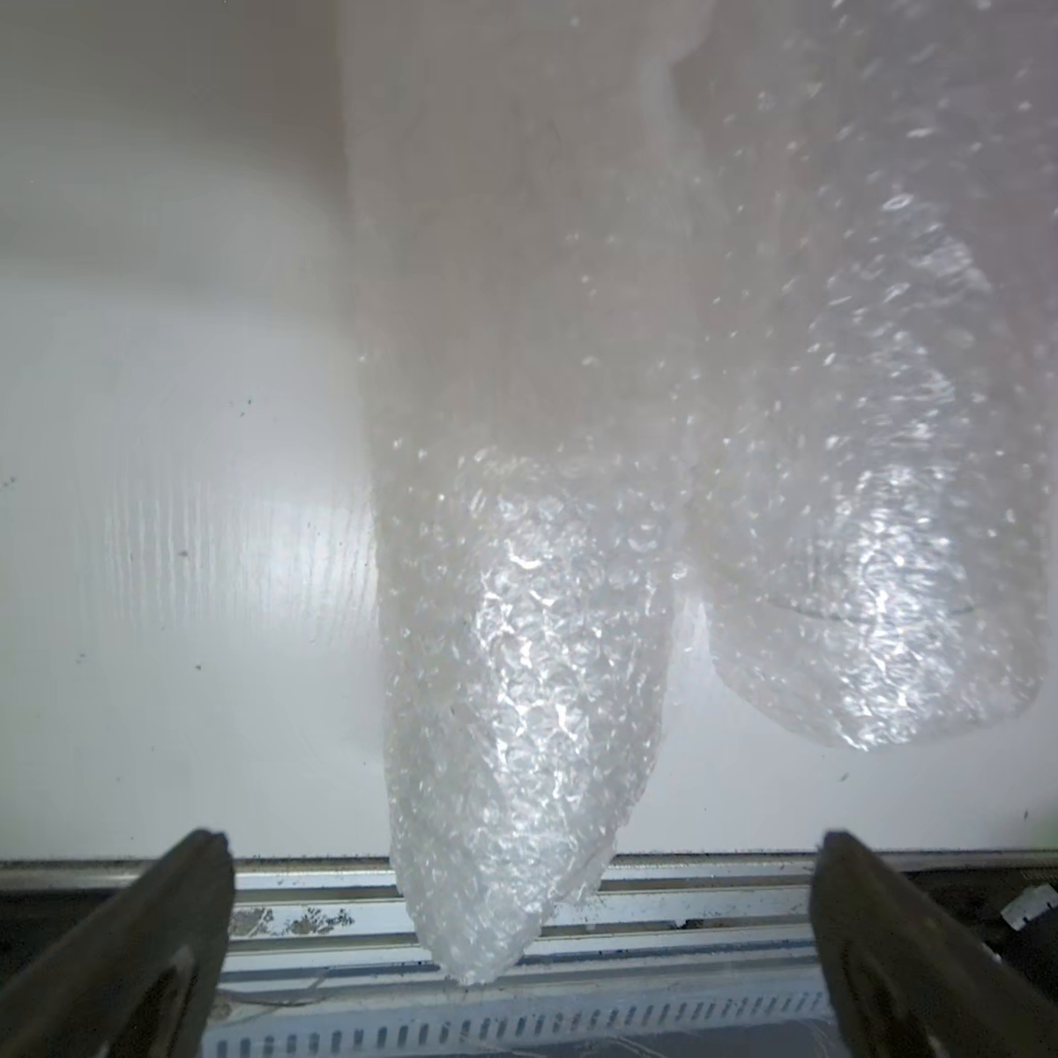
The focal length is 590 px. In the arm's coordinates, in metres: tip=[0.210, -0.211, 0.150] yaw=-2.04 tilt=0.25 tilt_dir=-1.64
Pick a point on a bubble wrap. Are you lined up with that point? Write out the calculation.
Bubble wrap: at (898, 526)
Spot straight below the gripper: (467, 643)
Error right in the picture ≈ 0.105 m
Error up in the picture ≈ 0.027 m
Picture right, in the arm's axes = (cos(yaw), sin(yaw)) = (cos(-2.04), sin(-2.04)) = (-0.452, -0.892)
Picture up, in the arm's axes = (-sin(yaw), cos(yaw)) = (0.892, -0.452)
Move = error right × picture right + error up × picture up = 0.105 × (-0.452, -0.892) + 0.027 × (0.892, -0.452) = (-0.023, -0.106) m
Goal = tip + move = (0.210, -0.211) + (-0.023, -0.106) = (0.187, -0.317) m
Distance to move = √((-0.023)² + (-0.106)²) = 0.108 m
Lined up (within 0.02 m)? 0.108 ≥ 0.02, so no
